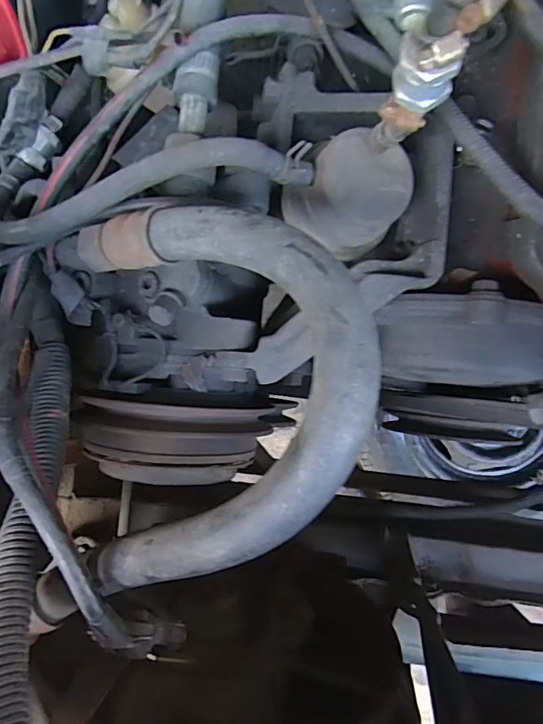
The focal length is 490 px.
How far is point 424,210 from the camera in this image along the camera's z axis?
0.925 feet

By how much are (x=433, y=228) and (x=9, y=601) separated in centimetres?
27.5

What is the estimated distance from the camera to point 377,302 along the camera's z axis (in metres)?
0.264

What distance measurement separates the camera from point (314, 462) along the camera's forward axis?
15.9 centimetres

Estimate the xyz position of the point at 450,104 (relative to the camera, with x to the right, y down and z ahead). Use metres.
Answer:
(0.092, -0.132, 0.253)

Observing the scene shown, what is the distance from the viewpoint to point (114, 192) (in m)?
0.234

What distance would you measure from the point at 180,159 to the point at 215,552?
16.9cm

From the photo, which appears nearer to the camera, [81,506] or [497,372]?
[497,372]

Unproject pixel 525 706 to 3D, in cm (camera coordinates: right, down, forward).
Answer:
(28.8, 39.1, 56.0)

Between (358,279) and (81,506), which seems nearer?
(358,279)

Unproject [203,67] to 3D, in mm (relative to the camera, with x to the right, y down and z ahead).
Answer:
(-36, -155, 260)

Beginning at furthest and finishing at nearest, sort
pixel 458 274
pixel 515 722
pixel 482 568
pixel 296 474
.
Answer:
1. pixel 515 722
2. pixel 482 568
3. pixel 458 274
4. pixel 296 474

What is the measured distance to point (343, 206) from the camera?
250 millimetres

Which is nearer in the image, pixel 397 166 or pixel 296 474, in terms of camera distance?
pixel 296 474

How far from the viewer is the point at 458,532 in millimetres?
554

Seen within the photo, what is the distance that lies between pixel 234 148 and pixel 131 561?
18.9 centimetres

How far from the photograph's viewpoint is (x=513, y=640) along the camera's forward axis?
2.646ft

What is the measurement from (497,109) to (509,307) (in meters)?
0.122

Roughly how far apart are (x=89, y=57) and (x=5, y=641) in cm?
26.4

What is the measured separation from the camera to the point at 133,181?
0.230m

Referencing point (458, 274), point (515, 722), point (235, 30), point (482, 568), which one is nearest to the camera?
point (235, 30)

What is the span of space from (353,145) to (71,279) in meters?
0.168

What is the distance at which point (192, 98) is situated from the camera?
0.854 feet
